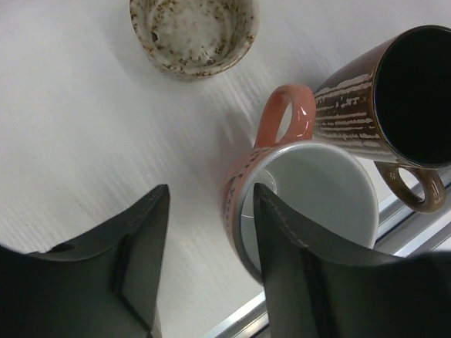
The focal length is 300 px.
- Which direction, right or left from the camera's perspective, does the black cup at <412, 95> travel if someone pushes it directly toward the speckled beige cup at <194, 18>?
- Left
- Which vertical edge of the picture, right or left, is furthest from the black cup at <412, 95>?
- Left
